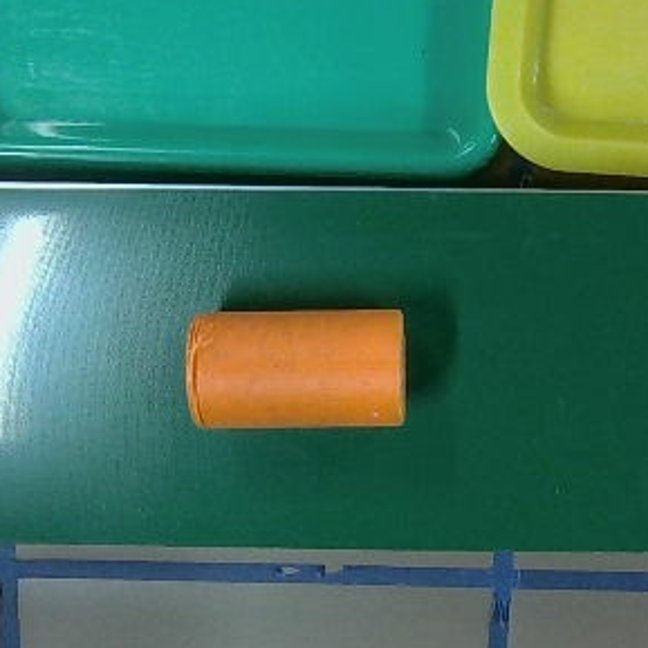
How much is the width of the plain orange cylinder seen at (263, 368)?
[1] 4.3 centimetres [2] 2.7 centimetres
1
How long is the plain orange cylinder seen at (263, 368), as best you can tell?
[1] 1.9 centimetres [2] 16.6 centimetres [3] 8.1 centimetres [4] 3.9 centimetres
3
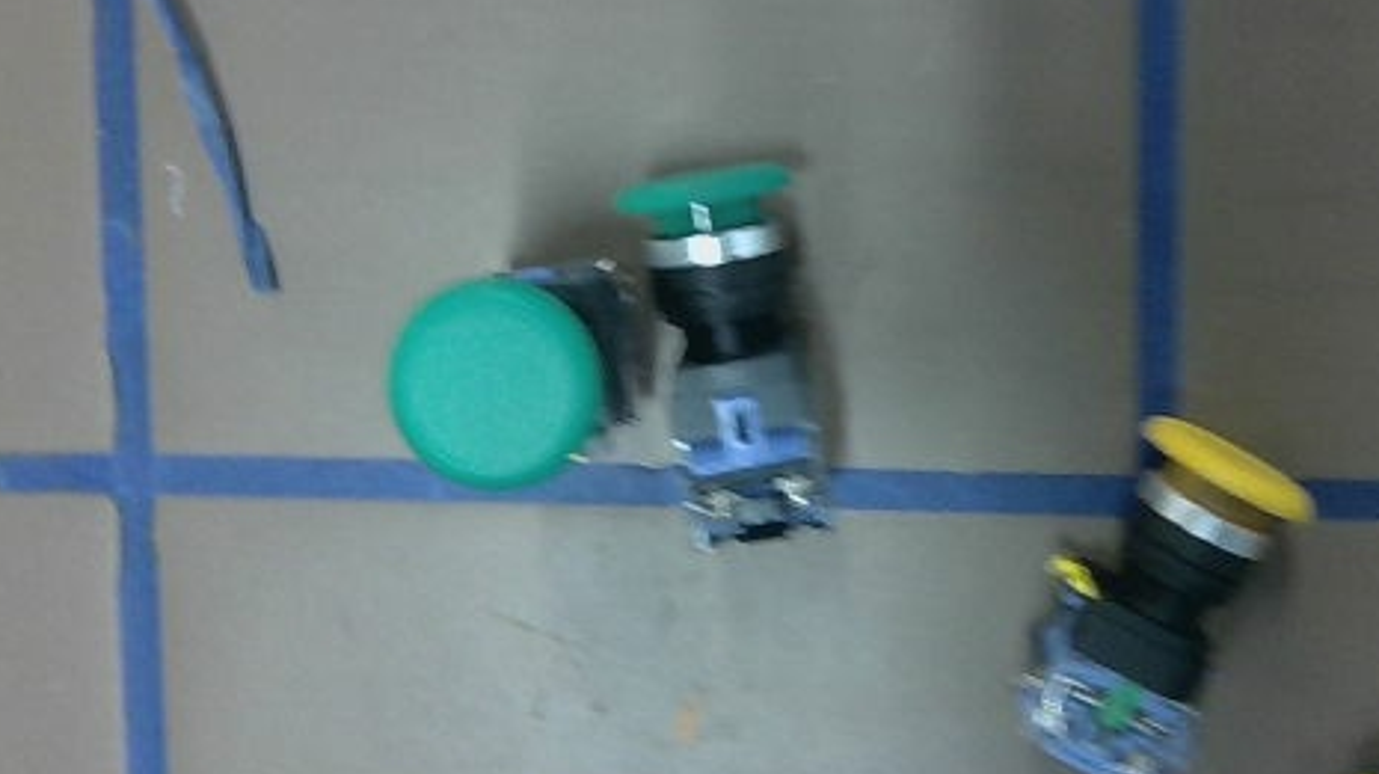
How much is the width of the green cap seen at (493, 363)?
[1] 3.8 centimetres [2] 1.9 centimetres [3] 1.0 centimetres
1
